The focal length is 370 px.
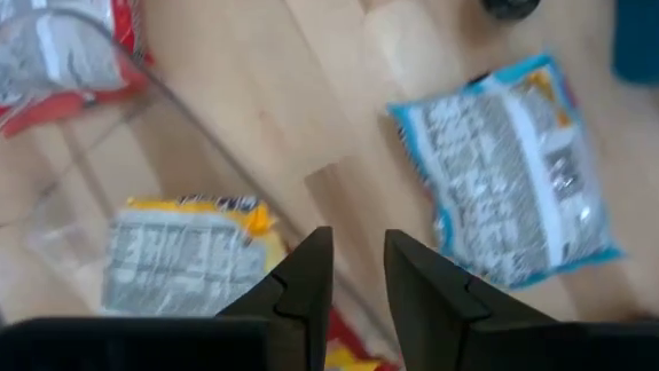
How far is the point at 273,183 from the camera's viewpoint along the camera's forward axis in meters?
0.26

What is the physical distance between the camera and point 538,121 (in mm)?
219

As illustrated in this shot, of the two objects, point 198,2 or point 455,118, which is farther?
point 198,2

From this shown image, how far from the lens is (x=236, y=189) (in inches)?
10.13

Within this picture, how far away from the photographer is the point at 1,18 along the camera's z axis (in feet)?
0.69

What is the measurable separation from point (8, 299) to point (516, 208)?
34.3 centimetres

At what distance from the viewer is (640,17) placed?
0.769 ft

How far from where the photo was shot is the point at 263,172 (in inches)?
10.12

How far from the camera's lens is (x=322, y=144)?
25.7cm

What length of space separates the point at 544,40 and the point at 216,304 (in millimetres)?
269

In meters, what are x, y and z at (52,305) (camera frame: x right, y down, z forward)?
(-0.196, 0.084, 0.259)

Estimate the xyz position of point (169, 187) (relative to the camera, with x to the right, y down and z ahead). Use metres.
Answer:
(-0.111, 0.001, 0.256)

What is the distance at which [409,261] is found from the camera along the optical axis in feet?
0.27

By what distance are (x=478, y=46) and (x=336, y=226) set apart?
0.16m

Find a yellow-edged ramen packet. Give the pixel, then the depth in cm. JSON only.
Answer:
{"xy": [182, 253], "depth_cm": 17.9}

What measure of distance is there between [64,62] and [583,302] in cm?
37.6

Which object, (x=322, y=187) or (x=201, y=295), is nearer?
(x=201, y=295)

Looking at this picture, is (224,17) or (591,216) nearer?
(591,216)

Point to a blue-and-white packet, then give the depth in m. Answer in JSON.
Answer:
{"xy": [509, 184], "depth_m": 0.217}
